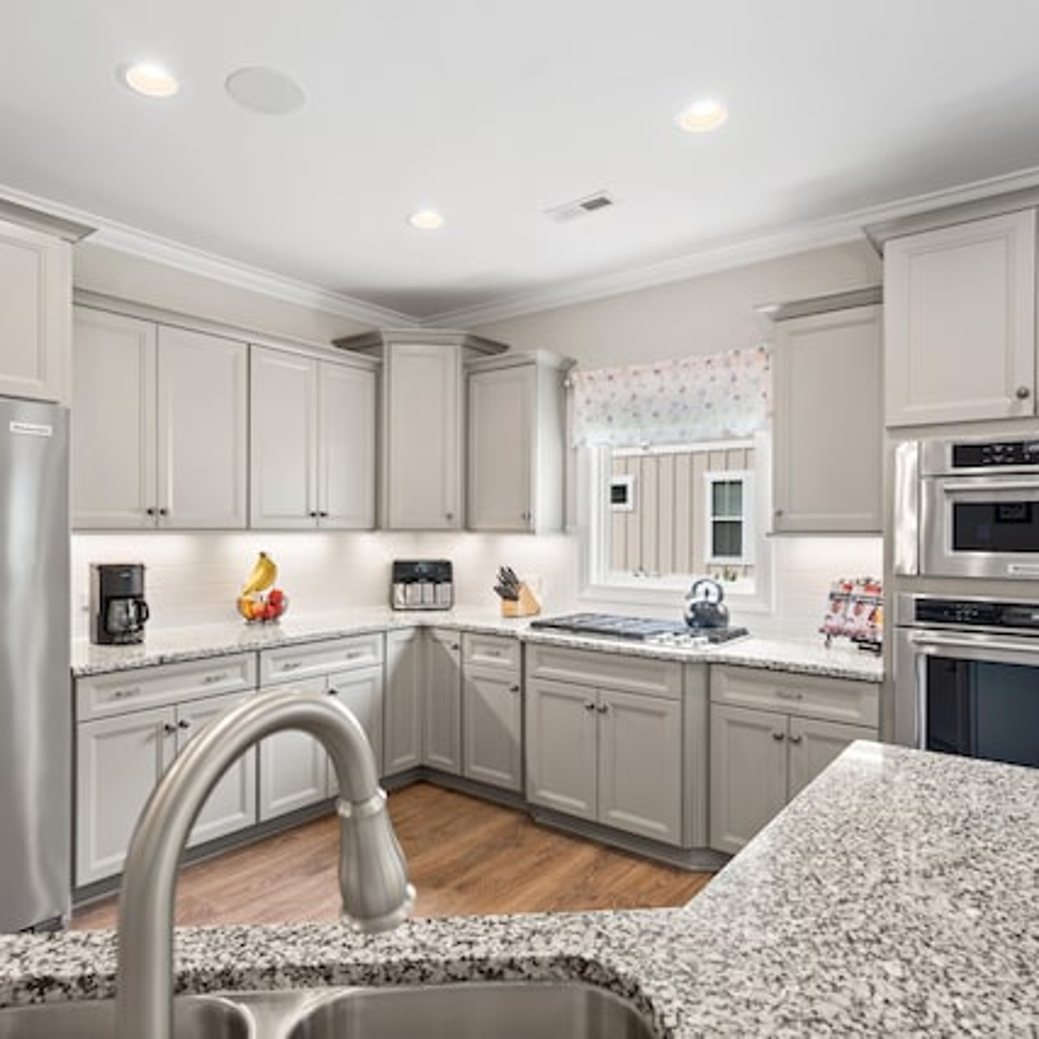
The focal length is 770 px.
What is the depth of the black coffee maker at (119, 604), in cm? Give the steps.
Endpoints: (119, 563), (119, 645)
Physical size: about 34.1 cm
Apparent size = 645 - 563 = 82 px
Distance from the camera = focal length * physical size / apparent size = 770 * 34.1 / 82 = 320.2 cm
